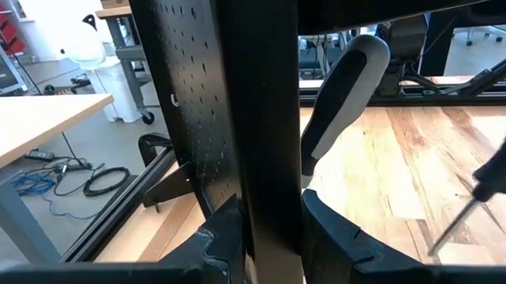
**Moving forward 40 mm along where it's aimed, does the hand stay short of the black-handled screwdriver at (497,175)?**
yes

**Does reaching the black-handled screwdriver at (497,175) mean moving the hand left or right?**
right

